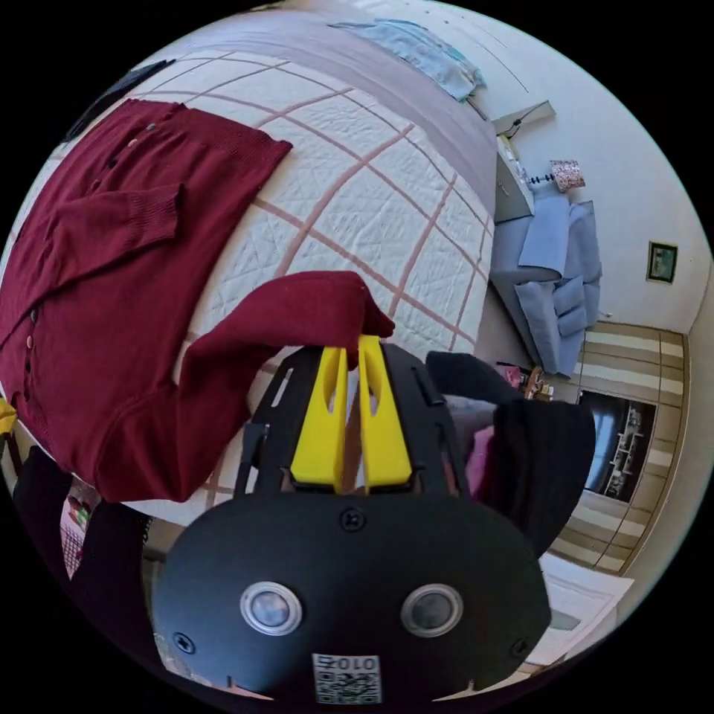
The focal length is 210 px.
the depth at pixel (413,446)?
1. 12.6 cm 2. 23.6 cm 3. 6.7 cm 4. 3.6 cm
3
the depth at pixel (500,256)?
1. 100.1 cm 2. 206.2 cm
1
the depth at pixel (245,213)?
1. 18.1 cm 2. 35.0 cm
1
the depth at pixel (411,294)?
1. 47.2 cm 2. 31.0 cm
2
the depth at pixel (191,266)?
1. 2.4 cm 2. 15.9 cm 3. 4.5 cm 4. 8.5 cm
2
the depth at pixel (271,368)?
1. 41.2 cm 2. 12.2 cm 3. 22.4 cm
3
